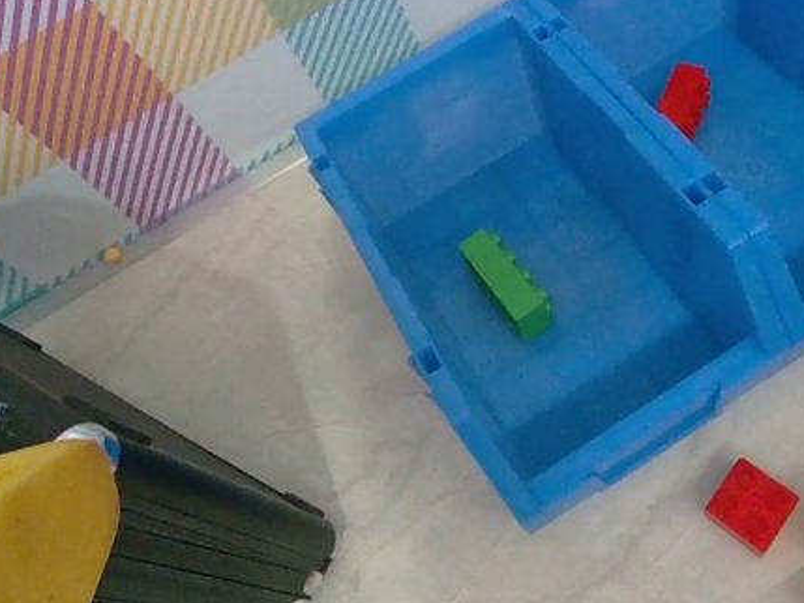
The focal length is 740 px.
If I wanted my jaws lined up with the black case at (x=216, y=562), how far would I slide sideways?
Left: 10.4cm.
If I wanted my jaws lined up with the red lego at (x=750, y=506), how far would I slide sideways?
Right: 13.0cm.
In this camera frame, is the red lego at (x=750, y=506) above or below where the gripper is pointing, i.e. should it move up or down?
Down.
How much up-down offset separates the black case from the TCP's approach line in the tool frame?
Down: 18.7cm.
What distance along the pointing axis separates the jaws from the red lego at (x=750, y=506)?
Roughly 17.9cm.
